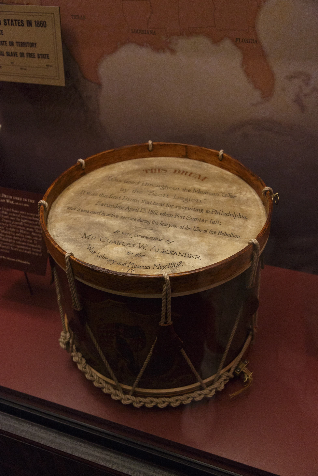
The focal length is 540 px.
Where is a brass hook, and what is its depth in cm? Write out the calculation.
Pixel: (245, 375)
Edge pixels: (238, 394), (246, 360)
Apparent size = sqrt((246 - 238)^2 + (394 - 360)^2) = 35 px
Physical size ≈ 7.4 cm
Depth = focal length * physical size / apparent size = 540 * 7.4 / 35 = 114.2 cm
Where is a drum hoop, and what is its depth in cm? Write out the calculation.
Pixel: (156, 281)
Edge pixels: (43, 232), (270, 220)
Apparent size = sqrt((270 - 43)^2 + (232 - 220)^2) = 227 px
Physical size ≈ 40.3 cm
Depth = focal length * physical size / apparent size = 540 * 40.3 / 227 = 95.9 cm
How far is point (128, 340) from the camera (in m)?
1.008
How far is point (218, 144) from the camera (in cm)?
135.0
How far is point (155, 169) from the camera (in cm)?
123.6
